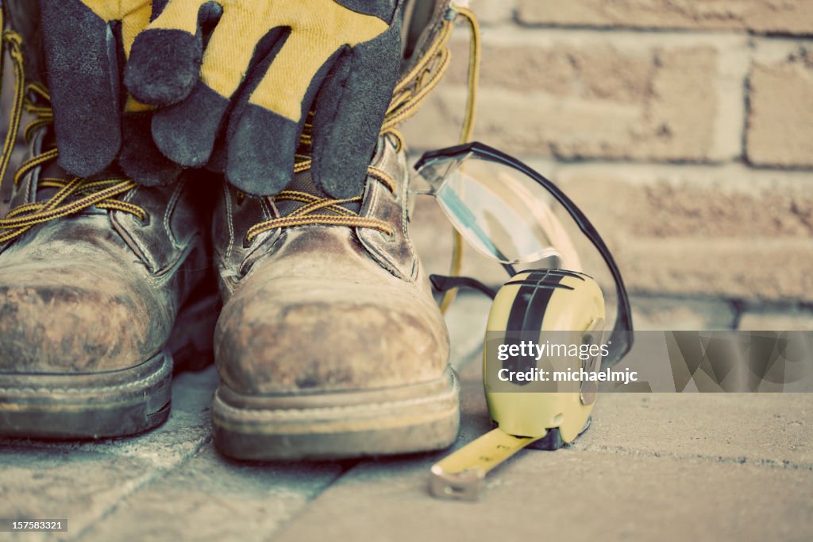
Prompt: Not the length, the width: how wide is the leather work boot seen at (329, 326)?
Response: Maybe 12.8 cm.

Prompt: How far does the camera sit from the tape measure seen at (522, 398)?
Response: It's about 50.1 cm away.

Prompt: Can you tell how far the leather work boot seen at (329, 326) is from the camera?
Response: Approximately 47.8 cm.

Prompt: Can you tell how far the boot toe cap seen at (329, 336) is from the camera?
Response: Maybe 47.6 cm.

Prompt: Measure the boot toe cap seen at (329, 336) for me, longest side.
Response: Probably 10.3 cm.

